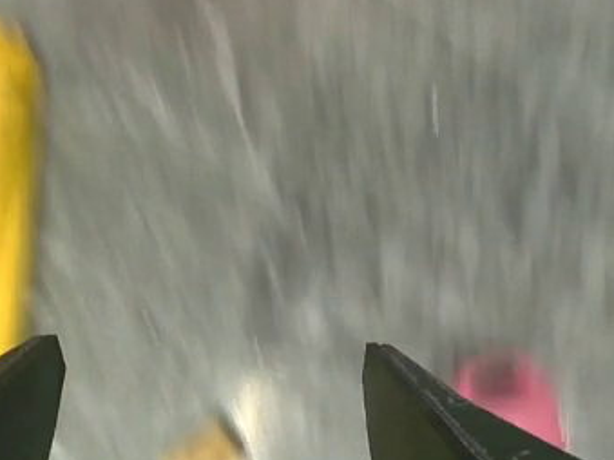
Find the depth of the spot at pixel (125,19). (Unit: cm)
33.1cm
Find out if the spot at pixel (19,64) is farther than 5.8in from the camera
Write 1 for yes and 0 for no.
1
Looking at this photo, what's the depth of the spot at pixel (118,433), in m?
0.317m
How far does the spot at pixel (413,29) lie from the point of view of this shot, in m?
0.322m
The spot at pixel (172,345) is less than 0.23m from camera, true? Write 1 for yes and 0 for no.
0
